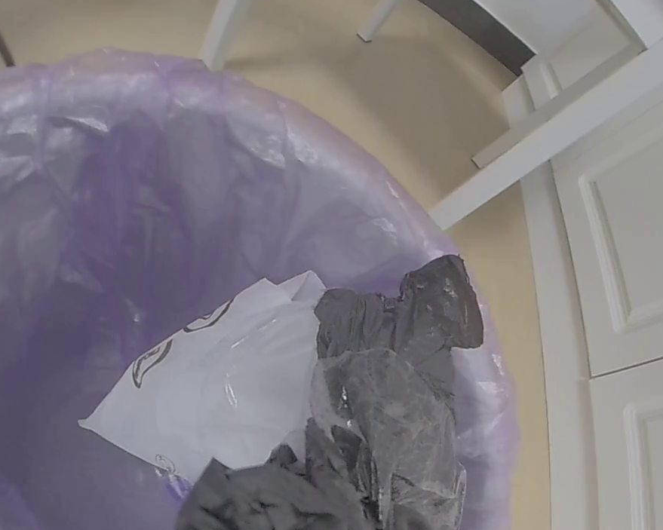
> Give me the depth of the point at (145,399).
12.1 centimeters
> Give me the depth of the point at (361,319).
10.8 centimeters
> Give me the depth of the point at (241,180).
15.1 centimeters
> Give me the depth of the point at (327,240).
16.1 centimeters
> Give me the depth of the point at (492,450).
11.8 centimeters
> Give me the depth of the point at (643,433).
36.2 centimeters
